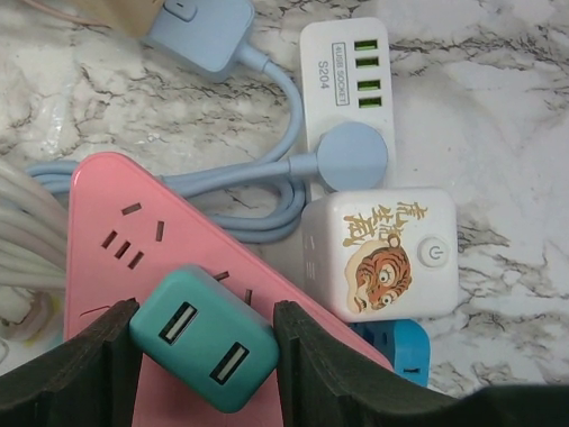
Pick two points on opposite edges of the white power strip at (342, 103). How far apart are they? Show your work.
True span ≈ 4.8 cm
Edge pixels: (305, 105), (392, 102)
Apparent span = √((392 - 305)² + (105 - 102)²) = 87 px
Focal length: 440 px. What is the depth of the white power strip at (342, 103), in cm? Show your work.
Distance = focal length · true span / apparent span = 440 · 4.8 / 87 = 24.3 cm
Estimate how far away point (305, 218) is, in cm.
22.8
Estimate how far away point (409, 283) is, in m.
0.186
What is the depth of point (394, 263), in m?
0.185
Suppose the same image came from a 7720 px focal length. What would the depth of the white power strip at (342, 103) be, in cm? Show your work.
Distance = focal length · true span / apparent span = 7720 · 4.8 / 87 = 425.9 cm
